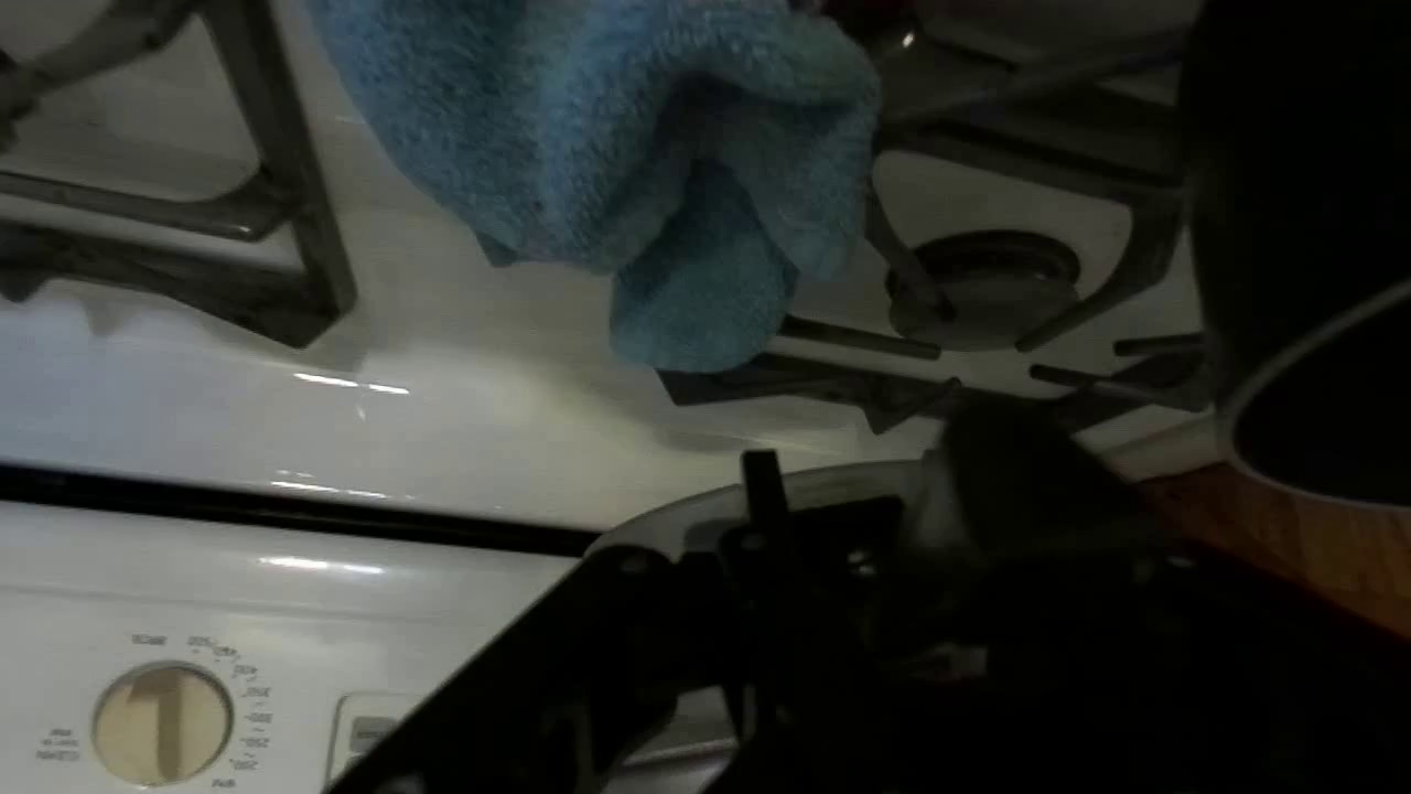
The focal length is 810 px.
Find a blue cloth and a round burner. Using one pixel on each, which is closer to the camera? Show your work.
Blue cloth: at (634, 133), depth: about 18.0 cm
Round burner: at (1001, 271), depth: about 32.6 cm
Depths: 18.0 < 32.6
Closer to the camera: blue cloth
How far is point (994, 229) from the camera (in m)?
0.303
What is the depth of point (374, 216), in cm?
32.1
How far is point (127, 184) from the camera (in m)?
0.301
